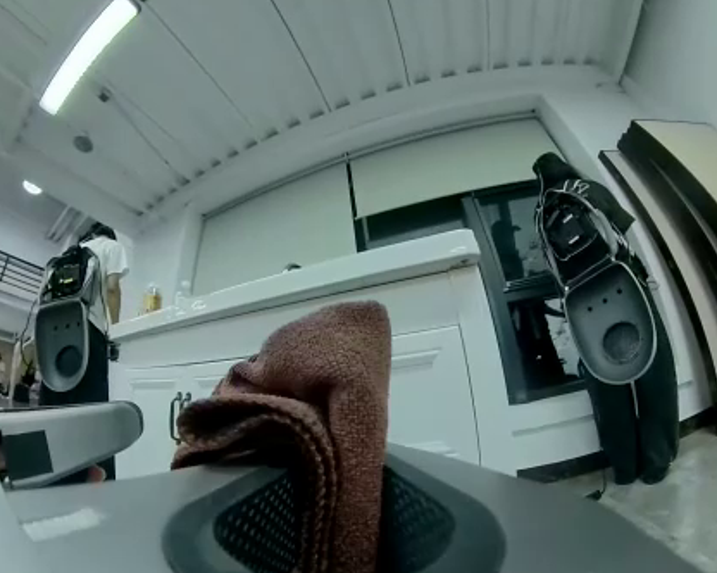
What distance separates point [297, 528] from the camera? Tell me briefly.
I'd say 0.2ft.
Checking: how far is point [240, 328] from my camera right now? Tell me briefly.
That's 1.7ft.
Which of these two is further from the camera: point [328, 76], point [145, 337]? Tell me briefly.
Point [328, 76] is farther.
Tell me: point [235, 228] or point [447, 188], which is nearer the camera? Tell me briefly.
Point [447, 188] is closest.
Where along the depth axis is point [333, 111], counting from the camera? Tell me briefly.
Its depth is about 7.2ft.
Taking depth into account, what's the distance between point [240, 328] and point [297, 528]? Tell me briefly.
Around 1.6ft.
